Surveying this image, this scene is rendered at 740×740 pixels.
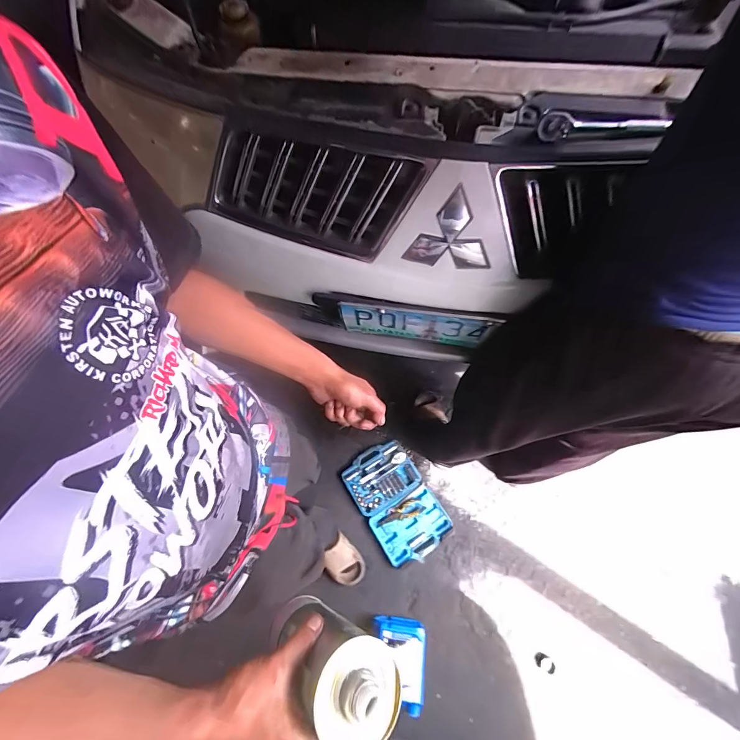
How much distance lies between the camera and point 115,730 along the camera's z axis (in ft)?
0.913

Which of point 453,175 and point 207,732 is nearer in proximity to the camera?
point 207,732

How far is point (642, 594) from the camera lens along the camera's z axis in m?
1.129

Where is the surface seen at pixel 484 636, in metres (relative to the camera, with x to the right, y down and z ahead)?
(0.355, 0.824, 1.071)

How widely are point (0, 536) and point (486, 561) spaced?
127.8 cm

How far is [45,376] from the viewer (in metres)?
0.163

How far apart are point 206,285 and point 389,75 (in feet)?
1.507

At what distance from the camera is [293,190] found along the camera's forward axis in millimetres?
620

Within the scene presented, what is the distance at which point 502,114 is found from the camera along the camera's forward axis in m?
0.541

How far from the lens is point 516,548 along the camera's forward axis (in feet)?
3.824

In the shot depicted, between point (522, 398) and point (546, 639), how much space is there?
87.4cm

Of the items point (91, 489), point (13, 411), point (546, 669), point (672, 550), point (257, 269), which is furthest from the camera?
point (672, 550)

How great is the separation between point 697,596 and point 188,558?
155.5cm

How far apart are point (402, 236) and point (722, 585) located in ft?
4.877

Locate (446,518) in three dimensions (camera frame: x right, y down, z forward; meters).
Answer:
(0.263, 0.514, 1.196)

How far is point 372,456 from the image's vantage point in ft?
4.222

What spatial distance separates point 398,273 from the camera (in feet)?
2.105

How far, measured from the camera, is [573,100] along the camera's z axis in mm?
544

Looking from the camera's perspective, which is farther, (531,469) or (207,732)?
(531,469)

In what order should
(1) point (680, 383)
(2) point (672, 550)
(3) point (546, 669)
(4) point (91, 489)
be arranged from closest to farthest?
(4) point (91, 489) < (1) point (680, 383) < (3) point (546, 669) < (2) point (672, 550)

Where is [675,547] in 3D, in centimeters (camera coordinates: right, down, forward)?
(105.3, 61.3, 119.6)

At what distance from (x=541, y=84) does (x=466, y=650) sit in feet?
4.610

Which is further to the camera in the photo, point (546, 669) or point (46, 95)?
point (546, 669)
